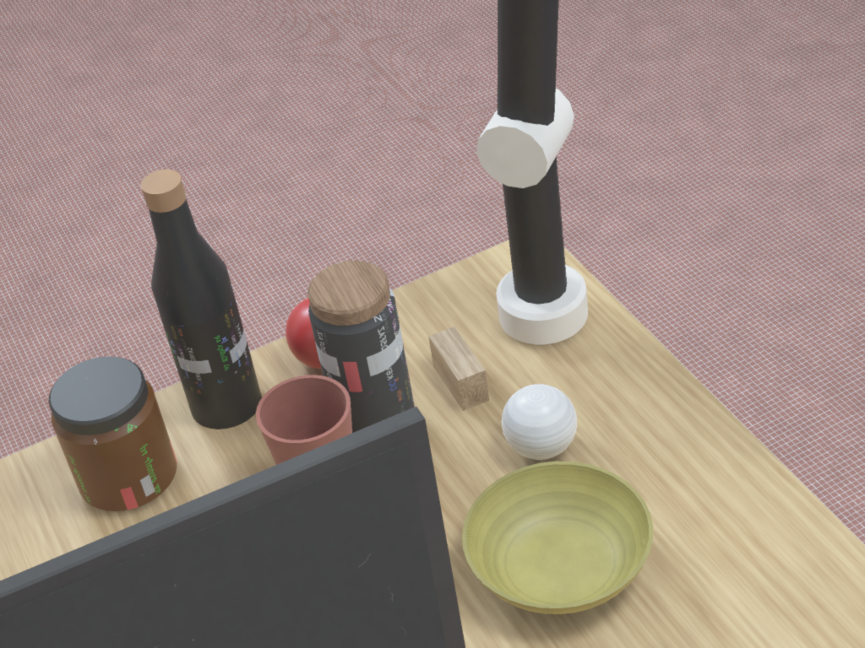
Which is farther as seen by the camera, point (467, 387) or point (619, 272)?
point (619, 272)

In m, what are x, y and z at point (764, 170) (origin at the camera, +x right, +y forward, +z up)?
(0.517, 2.422, 0.239)

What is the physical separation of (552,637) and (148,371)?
50.24 inches

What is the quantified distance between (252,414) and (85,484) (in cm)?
15.2

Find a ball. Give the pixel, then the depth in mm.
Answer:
(539, 422), 1166 mm

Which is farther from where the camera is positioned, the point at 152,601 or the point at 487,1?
the point at 487,1

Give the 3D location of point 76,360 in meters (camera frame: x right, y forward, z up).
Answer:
(-0.523, 2.284, -0.054)

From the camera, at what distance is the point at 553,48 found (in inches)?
44.58

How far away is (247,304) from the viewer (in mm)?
2333

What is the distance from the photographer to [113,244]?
2.484 metres

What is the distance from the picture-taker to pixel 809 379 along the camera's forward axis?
2.076m

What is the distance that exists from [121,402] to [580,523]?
0.353 metres

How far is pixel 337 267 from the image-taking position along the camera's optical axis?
3.836 feet

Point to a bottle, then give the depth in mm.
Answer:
(198, 310), 1189 mm

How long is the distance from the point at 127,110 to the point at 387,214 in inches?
23.82

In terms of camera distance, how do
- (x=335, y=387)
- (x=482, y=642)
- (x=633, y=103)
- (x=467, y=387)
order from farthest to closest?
1. (x=633, y=103)
2. (x=467, y=387)
3. (x=335, y=387)
4. (x=482, y=642)

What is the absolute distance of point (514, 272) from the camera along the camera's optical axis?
1.282m

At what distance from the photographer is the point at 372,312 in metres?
1.138

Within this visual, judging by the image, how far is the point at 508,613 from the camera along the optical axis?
1.100 metres
